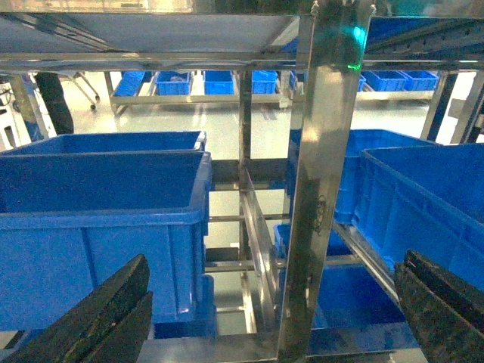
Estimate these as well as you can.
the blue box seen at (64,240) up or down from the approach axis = Down
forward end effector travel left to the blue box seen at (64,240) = 21 centimetres
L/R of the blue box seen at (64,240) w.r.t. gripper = Left
